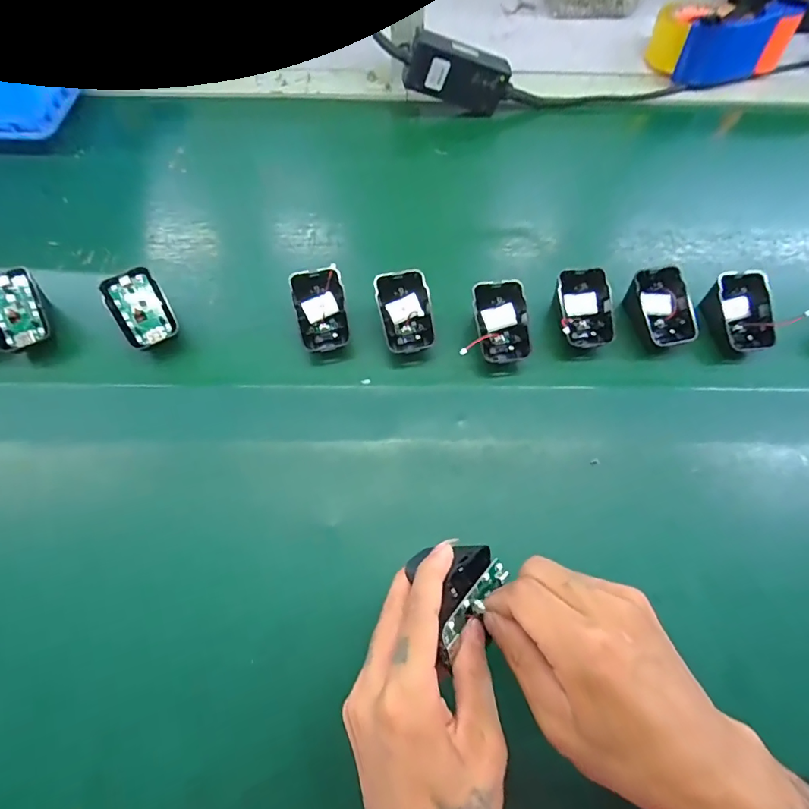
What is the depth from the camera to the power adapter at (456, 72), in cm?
52.3
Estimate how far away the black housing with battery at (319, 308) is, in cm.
40.1
